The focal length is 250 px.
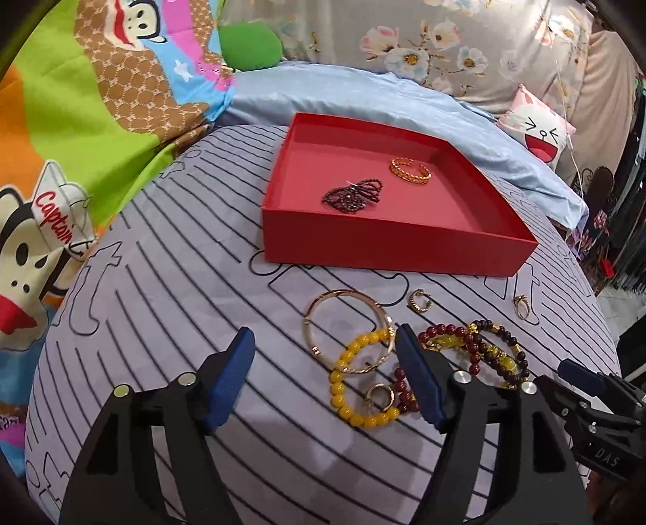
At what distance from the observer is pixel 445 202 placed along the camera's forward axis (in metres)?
0.278

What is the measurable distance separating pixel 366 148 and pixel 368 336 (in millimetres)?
290

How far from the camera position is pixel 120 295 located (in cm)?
13.9

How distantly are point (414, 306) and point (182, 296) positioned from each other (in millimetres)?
164

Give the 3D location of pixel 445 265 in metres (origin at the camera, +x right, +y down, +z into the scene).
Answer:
(0.099, 0.003, 0.184)

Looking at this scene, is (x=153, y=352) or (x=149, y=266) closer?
(x=153, y=352)

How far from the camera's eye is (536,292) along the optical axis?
0.197 metres

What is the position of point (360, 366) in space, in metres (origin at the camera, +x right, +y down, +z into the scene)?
(0.022, 0.062, 0.139)

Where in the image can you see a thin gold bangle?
(347,330)

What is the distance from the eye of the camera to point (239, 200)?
0.228 metres

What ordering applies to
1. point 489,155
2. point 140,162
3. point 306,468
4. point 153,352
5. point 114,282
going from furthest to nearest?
point 489,155 > point 140,162 > point 114,282 > point 153,352 > point 306,468

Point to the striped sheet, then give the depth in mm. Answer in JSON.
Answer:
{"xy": [161, 291], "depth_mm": 150}

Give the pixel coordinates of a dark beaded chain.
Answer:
[353, 194]

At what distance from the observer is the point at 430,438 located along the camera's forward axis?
0.360ft

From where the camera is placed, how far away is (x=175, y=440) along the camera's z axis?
0.144ft

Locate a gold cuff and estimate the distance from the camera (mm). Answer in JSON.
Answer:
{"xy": [410, 170], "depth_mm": 320}

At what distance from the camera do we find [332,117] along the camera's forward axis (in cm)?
30.6

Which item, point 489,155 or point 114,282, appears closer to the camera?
point 114,282

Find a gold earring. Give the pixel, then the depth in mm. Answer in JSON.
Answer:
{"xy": [419, 300], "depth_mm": 175}

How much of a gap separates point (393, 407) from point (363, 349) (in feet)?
0.136

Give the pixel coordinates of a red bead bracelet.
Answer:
(444,337)

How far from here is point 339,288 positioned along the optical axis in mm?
174

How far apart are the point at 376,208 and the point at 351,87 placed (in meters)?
0.599
